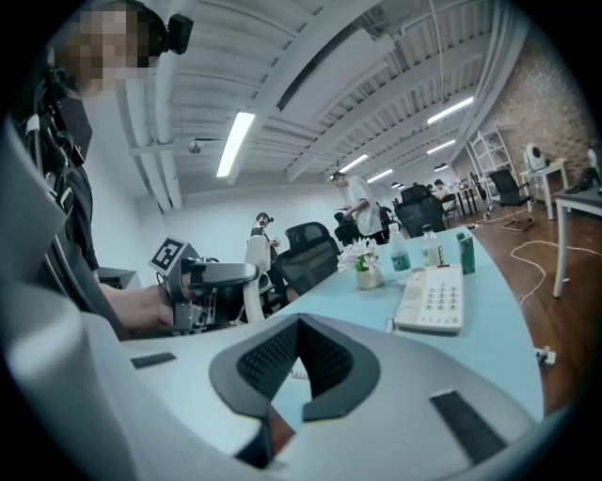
(1) How do the spot located at (255, 274) and the point at (411, 188) compare, which is closer to the camera? Answer in a sentence.
Solution: From the camera's viewpoint, the closer of the spot located at (255, 274) and the point at (411, 188) is the spot located at (255, 274).
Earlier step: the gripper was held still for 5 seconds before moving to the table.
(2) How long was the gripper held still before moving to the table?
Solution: 5 seconds
(3) Checking: how far is the point at (354, 121) from my camera right now (m)? Answer in a sentence.
Solution: The camera is separated from the point at (354, 121) by 2.10 m.
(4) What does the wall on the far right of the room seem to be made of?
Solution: It seems to be made of brick.
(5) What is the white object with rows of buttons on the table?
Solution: It's a desk telephone.
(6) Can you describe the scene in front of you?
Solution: You're looking across a pale blue table in an open office, with a telephone, some flowers and a few bottles on it. A person wearing equipment stands close by on the left, and other people and black office chairs are further back. The room has a white beamed ceiling with long lights and a brown floor.
(7) What's the distance from my viewpoint to the point at (229, 207) (m)? Answer in a sentence.
Solution: The point at (229, 207) is at a depth of 2.74 m.
